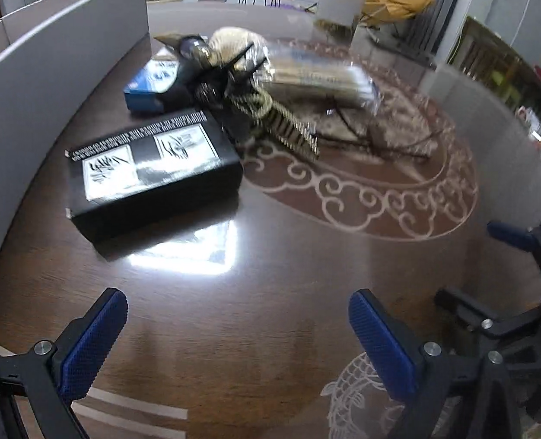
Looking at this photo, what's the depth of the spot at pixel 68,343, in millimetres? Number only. 60
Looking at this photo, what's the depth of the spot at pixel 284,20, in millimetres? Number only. 420
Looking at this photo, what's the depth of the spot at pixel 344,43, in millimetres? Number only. 404
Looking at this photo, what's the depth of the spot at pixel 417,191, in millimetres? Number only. 228
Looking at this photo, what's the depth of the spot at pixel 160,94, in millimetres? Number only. 186
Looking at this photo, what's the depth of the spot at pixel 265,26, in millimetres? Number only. 384
